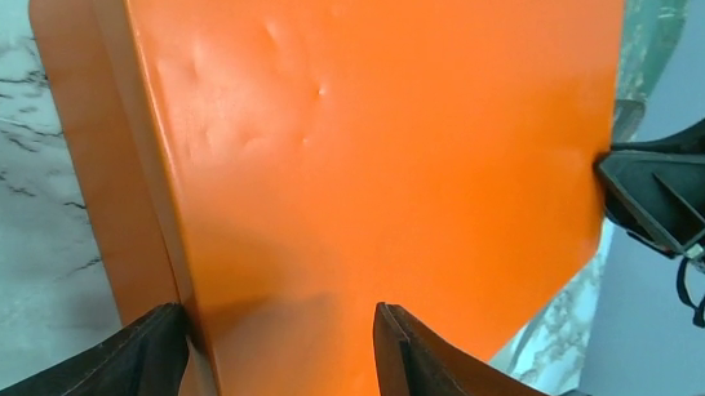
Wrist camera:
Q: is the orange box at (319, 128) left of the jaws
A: No
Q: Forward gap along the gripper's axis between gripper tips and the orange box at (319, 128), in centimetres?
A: 4.0cm
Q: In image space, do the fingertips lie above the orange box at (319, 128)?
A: No
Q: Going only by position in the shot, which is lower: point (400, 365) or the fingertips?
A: Point (400, 365)
